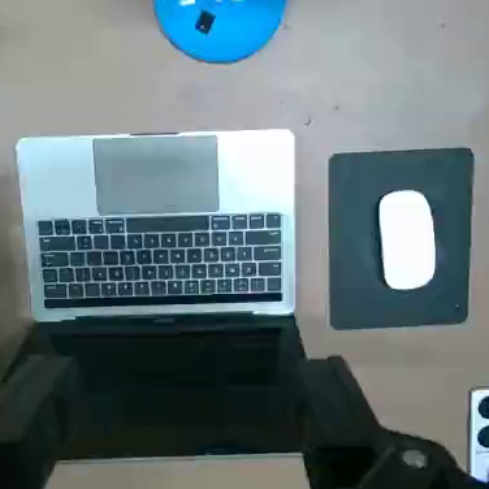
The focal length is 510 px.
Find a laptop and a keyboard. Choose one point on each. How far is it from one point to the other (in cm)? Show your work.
Laptop: at (145, 224), depth ~ 56.6 cm
Keyboard: at (199, 258), depth ~ 57.3 cm
Difference in the image plane ~ 7.2 cm
Depth difference = 57.3 - 56.6 = 0.7 cm
Total distance = sqrt(difference in the image plane**2 + depth difference**2) = sqrt(7.2**2 + 0.7**2) = 7.2 cm
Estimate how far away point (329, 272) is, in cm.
58.2
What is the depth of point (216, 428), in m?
0.415
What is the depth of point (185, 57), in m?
0.540
